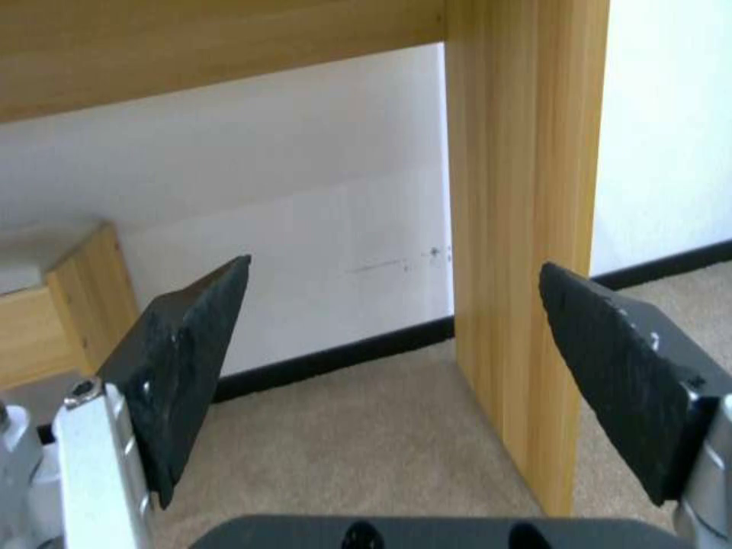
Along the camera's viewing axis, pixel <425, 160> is 84.5 cm out.
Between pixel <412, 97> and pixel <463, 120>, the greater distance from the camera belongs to pixel <412, 97>.
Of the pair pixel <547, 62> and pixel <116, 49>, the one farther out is pixel <116, 49>.
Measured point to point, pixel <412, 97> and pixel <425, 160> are 10.8 cm apart.
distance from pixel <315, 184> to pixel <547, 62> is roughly 50.0 cm
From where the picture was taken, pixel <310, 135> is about 78.7 cm away.
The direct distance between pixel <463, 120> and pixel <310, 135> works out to 31.3 cm.
